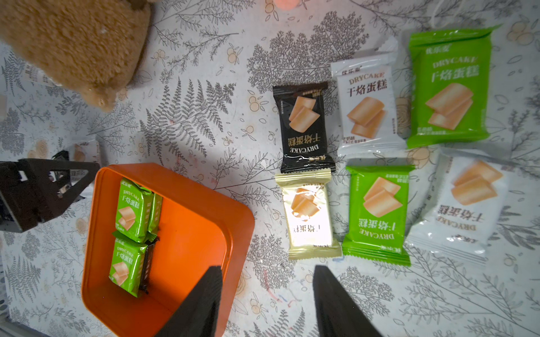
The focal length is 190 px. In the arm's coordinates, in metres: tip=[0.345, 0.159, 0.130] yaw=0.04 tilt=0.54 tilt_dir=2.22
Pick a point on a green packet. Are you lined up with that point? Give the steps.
Green packet: at (450, 55)
Going straight down, the gripper lands at: (300, 220)
Gap right in the picture ≈ 0.113 m
Gap up in the picture ≈ 0.130 m
Picture right, in the arm's axes = (cos(yaw), sin(yaw)) = (cos(0.04), sin(0.04)) = (0.999, 0.040)
Picture up, in the arm's axes = (-sin(yaw), cos(yaw)) = (-0.040, 0.999)
Move = gap right × picture right + gap up × picture up = 0.113 × (0.999, 0.040) + 0.130 × (-0.040, 0.999) = (0.108, 0.134) m
Goal = tip + move = (0.345, 0.159) + (0.108, 0.134) = (0.453, 0.293) m
Distance to move = √(0.108² + 0.134²) = 0.172 m
Lined up (within 0.02 m)? 0.172 ≥ 0.02, so no
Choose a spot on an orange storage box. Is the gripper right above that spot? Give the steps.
Orange storage box: at (197, 233)
Going straight down, the gripper lands at: (300, 220)
Gap right in the picture ≈ -0.136 m
Gap up in the picture ≈ -0.034 m
Picture right, in the arm's axes = (cos(yaw), sin(yaw)) = (cos(0.04), sin(0.04)) = (0.999, 0.040)
Picture up, in the arm's axes = (-sin(yaw), cos(yaw)) = (-0.040, 0.999)
Move = gap right × picture right + gap up × picture up = -0.136 × (0.999, 0.040) + (-0.034) × (-0.040, 0.999) = (-0.135, -0.039) m
Goal = tip + move = (0.345, 0.159) + (-0.135, -0.039) = (0.210, 0.120) m
Distance to move = √((-0.135)² + (-0.039)²) = 0.141 m
Lined up (within 0.02 m)? 0.141 ≥ 0.02, so no
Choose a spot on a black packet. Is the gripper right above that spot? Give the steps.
Black packet: at (306, 155)
Going straight down, the gripper lands at: (300, 220)
Gap right in the picture ≈ 0.005 m
Gap up in the picture ≈ 0.060 m
Picture right, in the arm's axes = (cos(yaw), sin(yaw)) = (cos(0.04), sin(0.04)) = (0.999, 0.040)
Picture up, in the arm's axes = (-sin(yaw), cos(yaw)) = (-0.040, 0.999)
Move = gap right × picture right + gap up × picture up = 0.005 × (0.999, 0.040) + 0.060 × (-0.040, 0.999) = (0.003, 0.060) m
Goal = tip + move = (0.345, 0.159) + (0.003, 0.060) = (0.348, 0.219) m
Distance to move = √(0.003² + 0.060²) = 0.060 m
Lined up (within 0.02 m)? 0.060 ≥ 0.02, so no
